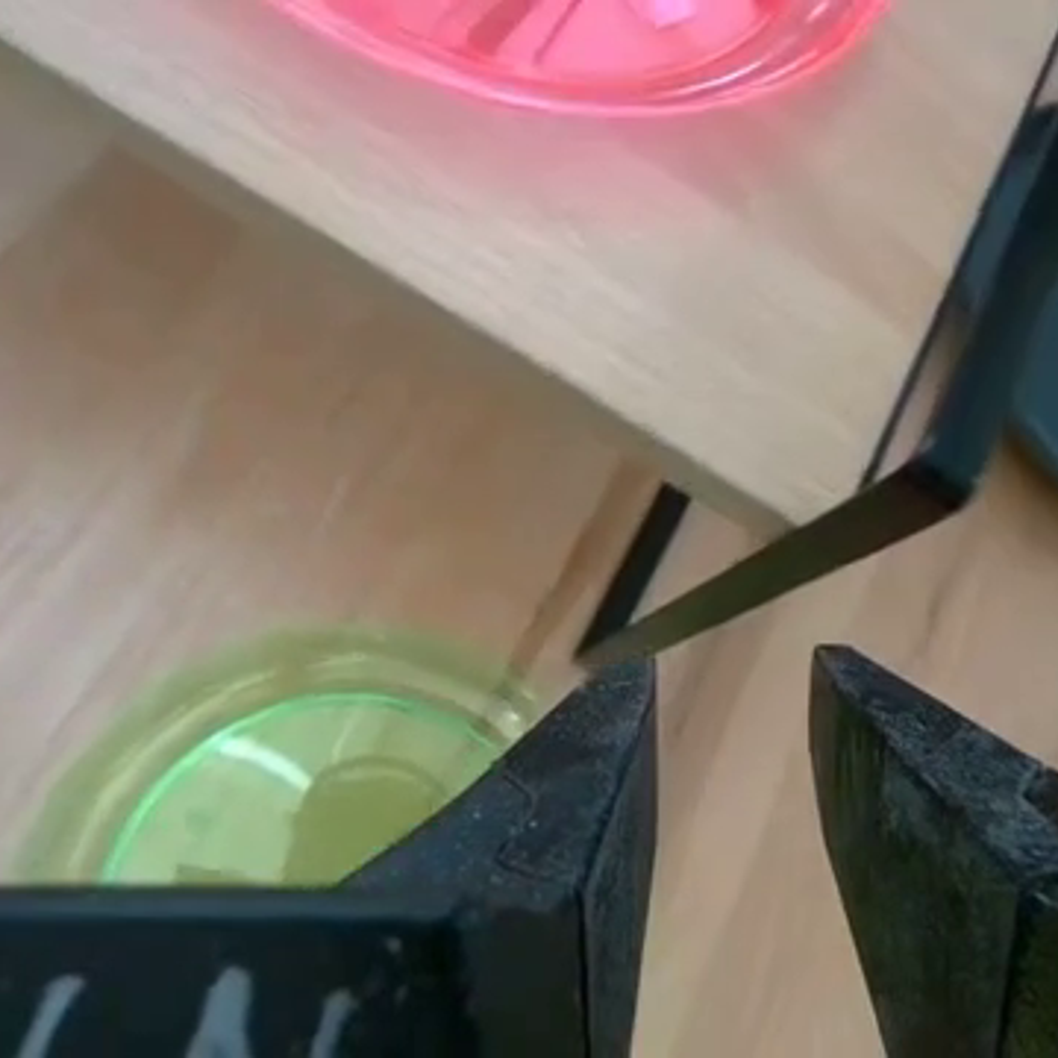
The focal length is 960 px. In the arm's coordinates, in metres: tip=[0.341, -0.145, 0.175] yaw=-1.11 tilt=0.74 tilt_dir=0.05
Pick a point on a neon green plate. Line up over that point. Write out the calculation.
Neon green plate: pixel (295, 750)
Going straight down, the gripper lands at: (475, 793)
Error right in the picture ≈ -0.050 m
Error up in the picture ≈ 0.010 m
Picture right, in the arm's axes = (cos(yaw), sin(yaw)) = (cos(-1.11), sin(-1.11)) = (0.445, -0.896)
Picture up, in the arm's axes = (-sin(yaw), cos(yaw)) = (0.896, 0.445)
Move = error right * picture right + error up * picture up = -0.050 * (0.445, -0.896) + 0.010 * (0.896, 0.445) = (-0.013, 0.049) m
Target = tip + move = (0.341, -0.145) + (-0.013, 0.049) = (0.328, -0.096) m
Length of the move = sqrt((-0.013)^2 + 0.049^2) = 0.051 m
Already lined up (within 0.02 m)? 0.051 >= 0.02, so no
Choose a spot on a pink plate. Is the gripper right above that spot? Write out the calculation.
Pink plate: pixel (595, 57)
Going straight down, the gripper lands at: (475, 793)
Error right in the picture ≈ -0.010 m, ignoring height (the point only appears right of the landing spot because of the viewpoint)
Error up in the picture ≈ 0.122 m
Picture right, in the arm's axes = (cos(yaw), sin(yaw)) = (cos(-1.11), sin(-1.11)) = (0.445, -0.896)
Picture up, in the arm's axes = (-sin(yaw), cos(yaw)) = (0.896, 0.445)
Move = error right * picture right + error up * picture up = -0.010 * (0.445, -0.896) + 0.122 * (0.896, 0.445) = (0.105, 0.063) m
Target = tip + move = (0.341, -0.145) + (0.105, 0.063) = (0.446, -0.082) m
Length of the move = sqrt(0.105^2 + 0.063^2) = 0.122 m
Lined up (within 0.02 m)? 0.122 >= 0.02, so no
